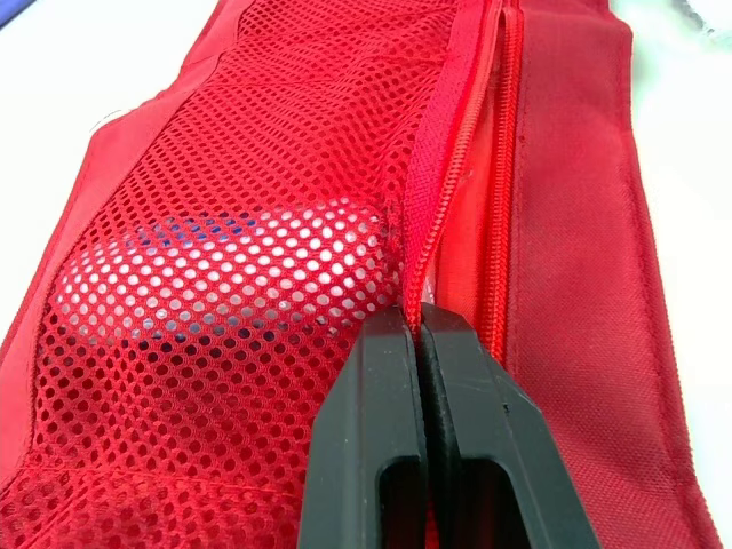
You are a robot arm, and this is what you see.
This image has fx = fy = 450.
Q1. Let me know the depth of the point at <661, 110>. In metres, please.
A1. About 0.120 metres.

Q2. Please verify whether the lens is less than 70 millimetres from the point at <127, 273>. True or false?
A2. False.

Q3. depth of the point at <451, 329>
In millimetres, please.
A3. About 77 millimetres.

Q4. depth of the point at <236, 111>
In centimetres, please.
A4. About 15.6 centimetres.

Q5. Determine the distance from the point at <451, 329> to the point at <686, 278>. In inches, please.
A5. About 2.2 inches.

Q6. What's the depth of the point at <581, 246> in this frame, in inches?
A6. About 4.3 inches.

